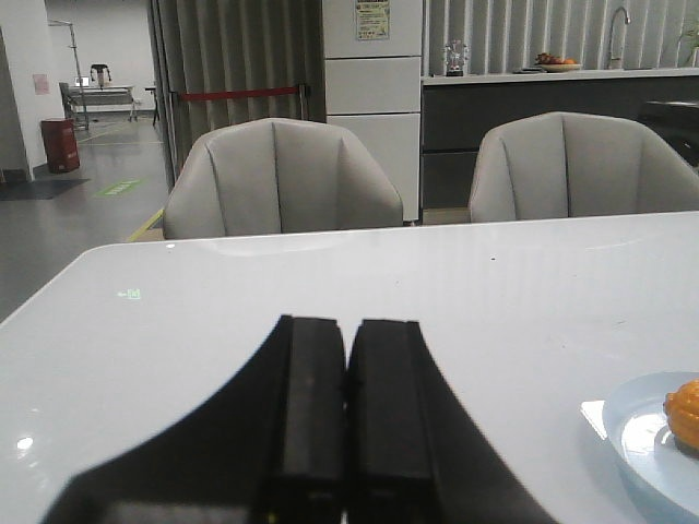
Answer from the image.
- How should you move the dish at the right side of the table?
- Grip the rim gently and keep it level.
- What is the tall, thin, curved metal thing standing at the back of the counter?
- It looks like a tap with a curved neck.
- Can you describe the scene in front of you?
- I'm looking across a white table with two padded, light-coloured chairs on its far side. Behind them are a white fridge, a dark counter and some grey curtains, and an open area with a grey floor stretches away on the left. My dark gripper fingers are in the foreground, and a dish holding something orange is at the right edge.
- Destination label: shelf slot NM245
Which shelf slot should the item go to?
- Slot NM245.
- depth from camera for the point at (262, 175)
- 1.172 meters
- Estimate the distance from the camera to the plate near (634, 431).
- 0.404 meters
- What depth does the camera see the point at (551, 183) at?
- 1.130 meters
